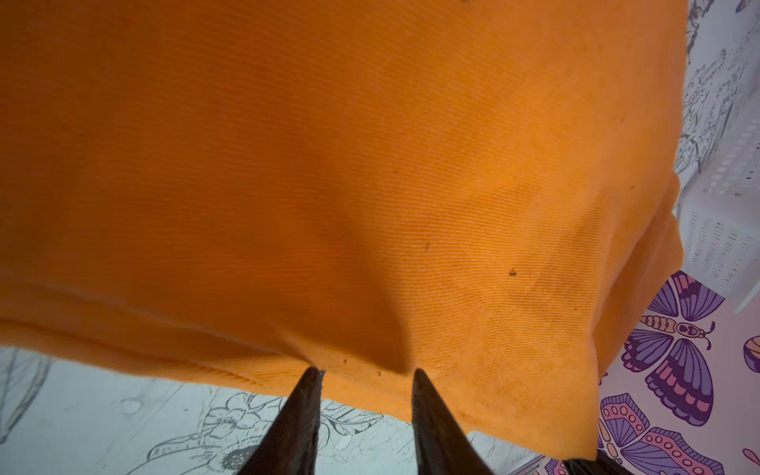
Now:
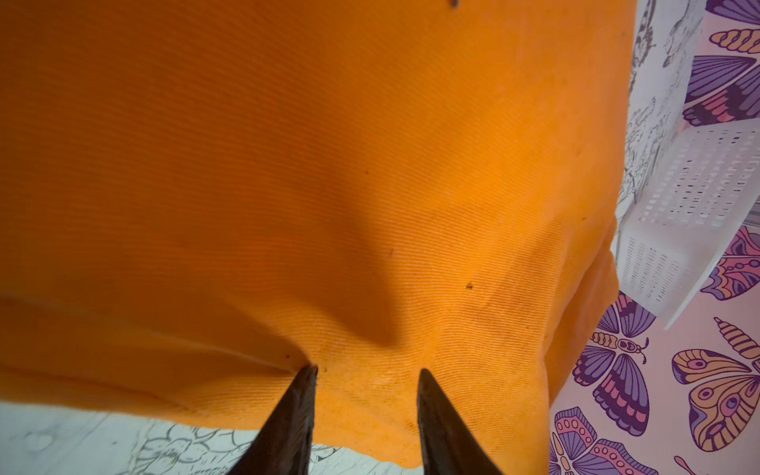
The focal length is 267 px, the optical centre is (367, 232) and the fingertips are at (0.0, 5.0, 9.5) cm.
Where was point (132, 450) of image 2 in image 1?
[200, 416]
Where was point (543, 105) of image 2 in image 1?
[576, 76]
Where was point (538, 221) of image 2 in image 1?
[581, 197]
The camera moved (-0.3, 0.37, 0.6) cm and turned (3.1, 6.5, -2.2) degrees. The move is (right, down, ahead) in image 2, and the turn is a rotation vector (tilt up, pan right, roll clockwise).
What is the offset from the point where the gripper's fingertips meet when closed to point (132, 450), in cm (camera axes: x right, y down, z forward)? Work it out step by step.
In image 1: (200, 416)
Lens distortion: small
With the camera's turn undone = (200, 416) rotated by (-3.1, -6.5, 2.2) degrees = (137, 448)
Disparity in x = 137 - 132 = 5 px, too small to triangulate
Depth by eye ~ 9.4 cm
Right of the camera ~ -8.3 cm
Down from the camera ~ 7.2 cm
From the fingertips = (right, down, depth) - fingertips = (-8.3, 7.2, 9.4) - (0.0, 5.0, 9.5) = (-8.3, 2.2, -0.1) cm
Would the fingertips close on that exact spot? no
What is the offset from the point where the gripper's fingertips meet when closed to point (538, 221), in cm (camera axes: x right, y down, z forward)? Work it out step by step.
In image 1: (581, 197)
Lens distortion: small
With the camera's turn undone = (581, 197) rotated by (-3.1, -6.5, 2.2) degrees = (535, 221)
Disparity in x = 535 - 538 = -3 px, too small to triangulate
Depth by eye ~ 12.0 cm
Right of the camera = (x - centre x) * depth / focal length = (538 - 367) * 12.0 / 267 = 7.7 cm
Down from the camera = (y - centre y) * depth / focal length = (221 - 232) * 12.0 / 267 = -0.5 cm
From the fingertips = (right, down, depth) - fingertips = (7.7, -0.5, 12.0) - (0.0, 5.0, 9.5) = (7.7, -5.5, 2.5) cm
Would the fingertips close on that exact spot? no
